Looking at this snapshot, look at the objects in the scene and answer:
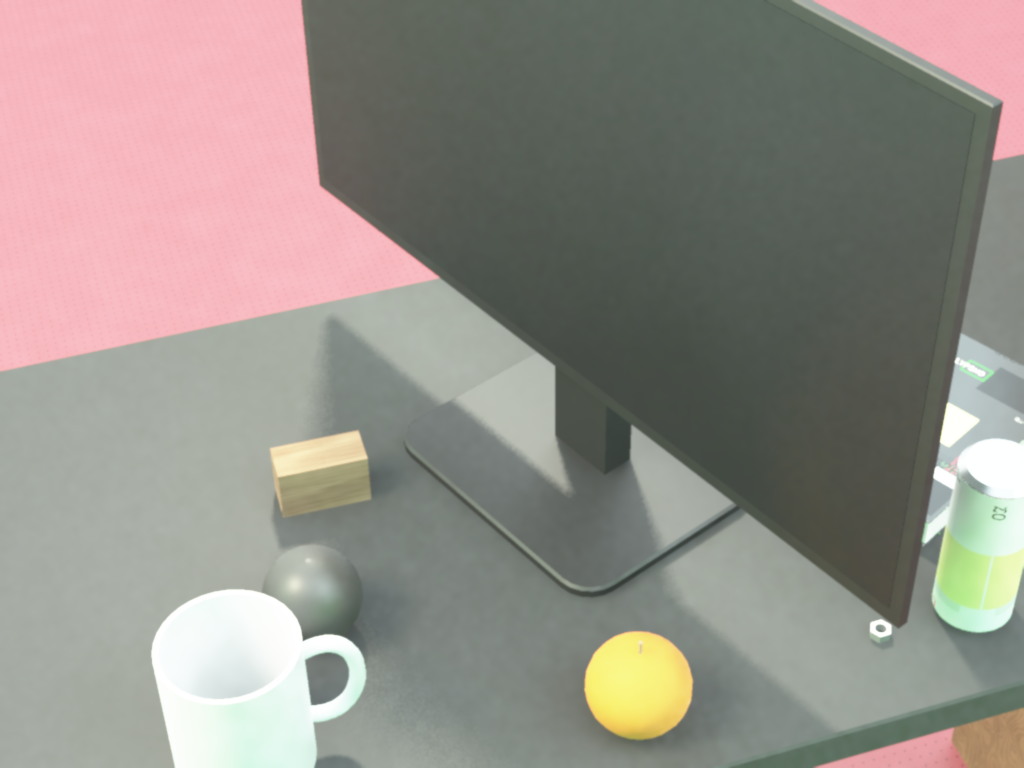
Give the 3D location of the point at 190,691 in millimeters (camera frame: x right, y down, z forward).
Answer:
(-202, 193, 1191)

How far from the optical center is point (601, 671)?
46.34 inches

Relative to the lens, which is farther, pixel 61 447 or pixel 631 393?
pixel 61 447

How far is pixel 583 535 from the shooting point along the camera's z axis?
4.343 ft

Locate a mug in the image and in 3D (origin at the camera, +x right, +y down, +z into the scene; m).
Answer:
[238, 664], at (-0.173, 0.177, 1.201)

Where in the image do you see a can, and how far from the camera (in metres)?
[983, 538], 1.203 metres

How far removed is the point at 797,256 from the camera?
1068 millimetres

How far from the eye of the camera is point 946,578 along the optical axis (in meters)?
1.25

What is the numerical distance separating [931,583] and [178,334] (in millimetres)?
617

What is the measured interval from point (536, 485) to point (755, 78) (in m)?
0.42

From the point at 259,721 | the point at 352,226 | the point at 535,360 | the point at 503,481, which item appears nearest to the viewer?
the point at 259,721

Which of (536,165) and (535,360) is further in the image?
(535,360)

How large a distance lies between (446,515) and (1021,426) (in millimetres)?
423

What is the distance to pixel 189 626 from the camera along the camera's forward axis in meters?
1.16

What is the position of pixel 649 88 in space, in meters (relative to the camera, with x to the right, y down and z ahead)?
(0.080, -0.172, 1.107)

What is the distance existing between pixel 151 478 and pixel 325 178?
0.28m

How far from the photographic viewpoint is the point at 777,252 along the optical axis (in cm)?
108.0

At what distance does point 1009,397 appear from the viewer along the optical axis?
1404mm

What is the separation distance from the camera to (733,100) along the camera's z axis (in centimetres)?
105.1
